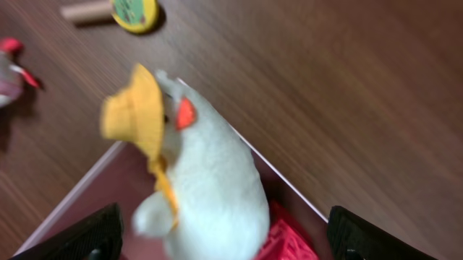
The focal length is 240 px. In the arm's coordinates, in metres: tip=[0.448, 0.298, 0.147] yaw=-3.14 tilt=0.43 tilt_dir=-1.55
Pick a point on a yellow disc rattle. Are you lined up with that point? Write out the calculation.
Yellow disc rattle: pixel (134, 13)
Spot straight below the gripper: (230, 187)
Gap right in the picture: about -0.102 m
Gap up in the picture: about 0.154 m
Picture right, in the arm's axes = (cos(yaw), sin(yaw)) = (cos(-3.14), sin(-3.14)) = (-1.000, -0.002)
Picture up, in the arm's axes = (-sin(yaw), cos(yaw)) = (0.002, -1.000)
Move = gap right * picture right + gap up * picture up = -0.102 * (-1.000, -0.002) + 0.154 * (0.002, -1.000) = (0.102, -0.154) m
Goal = tip + move = (0.448, 0.298) + (0.102, -0.154) = (0.550, 0.144) m
Distance to move = sqrt(0.102^2 + (-0.154)^2) = 0.185 m
Lined up (within 0.02 m)? 0.185 >= 0.02, so no
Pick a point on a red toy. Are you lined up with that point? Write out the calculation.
Red toy: pixel (13, 72)
Spot straight below the gripper: (230, 187)
Gap right in the picture: about -0.226 m
Gap up in the picture: about 0.091 m
Picture right, in the arm's axes = (cos(yaw), sin(yaw)) = (cos(-3.14), sin(-3.14)) = (-1.000, -0.002)
Picture up, in the arm's axes = (-sin(yaw), cos(yaw)) = (0.002, -1.000)
Move = gap right * picture right + gap up * picture up = -0.226 * (-1.000, -0.002) + 0.091 * (0.002, -1.000) = (0.226, -0.091) m
Goal = tip + move = (0.448, 0.298) + (0.226, -0.091) = (0.674, 0.207) m
Distance to move = sqrt(0.226^2 + (-0.091)^2) = 0.244 m
Lined up (within 0.02 m)? 0.244 >= 0.02, so no
